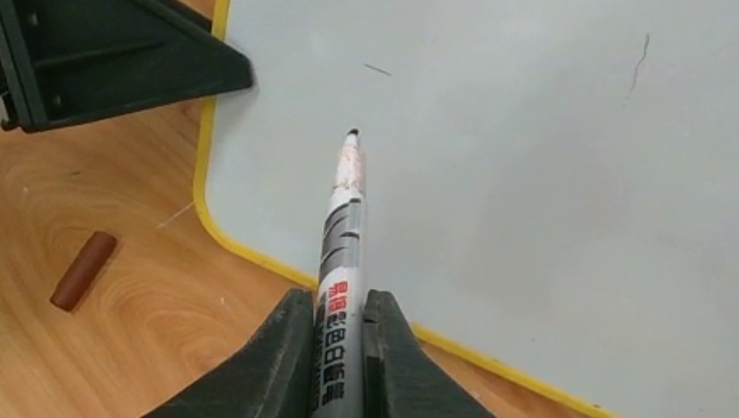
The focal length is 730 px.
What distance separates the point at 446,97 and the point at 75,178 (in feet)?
0.729

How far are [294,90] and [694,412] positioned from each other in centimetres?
19.9

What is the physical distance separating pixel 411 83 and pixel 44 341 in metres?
0.219

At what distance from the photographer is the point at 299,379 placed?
106 mm

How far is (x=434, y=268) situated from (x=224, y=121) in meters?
0.107

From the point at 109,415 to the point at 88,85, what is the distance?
0.153 meters

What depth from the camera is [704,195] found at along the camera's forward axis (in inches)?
9.66

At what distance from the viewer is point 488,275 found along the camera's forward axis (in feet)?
0.944

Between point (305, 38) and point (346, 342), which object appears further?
point (305, 38)

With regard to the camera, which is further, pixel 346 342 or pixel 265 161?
pixel 265 161

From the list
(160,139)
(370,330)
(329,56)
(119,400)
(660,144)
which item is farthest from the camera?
(160,139)

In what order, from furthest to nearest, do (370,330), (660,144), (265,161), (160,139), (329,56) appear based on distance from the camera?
(160,139) → (265,161) → (329,56) → (660,144) → (370,330)

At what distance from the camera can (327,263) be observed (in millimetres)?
155

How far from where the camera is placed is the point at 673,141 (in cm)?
24.3

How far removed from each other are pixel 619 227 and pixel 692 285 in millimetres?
33

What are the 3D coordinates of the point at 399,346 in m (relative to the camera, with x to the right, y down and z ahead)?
(0.005, 0.021, 0.112)

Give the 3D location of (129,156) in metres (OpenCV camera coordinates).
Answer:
(-0.129, -0.028, 0.391)

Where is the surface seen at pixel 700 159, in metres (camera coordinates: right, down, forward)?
(0.111, -0.016, 0.242)

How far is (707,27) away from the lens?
226 millimetres

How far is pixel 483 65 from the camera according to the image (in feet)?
0.836

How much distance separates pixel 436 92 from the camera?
26.5 cm

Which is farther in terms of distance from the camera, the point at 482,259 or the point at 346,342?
the point at 482,259

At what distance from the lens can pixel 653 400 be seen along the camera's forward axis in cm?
28.3
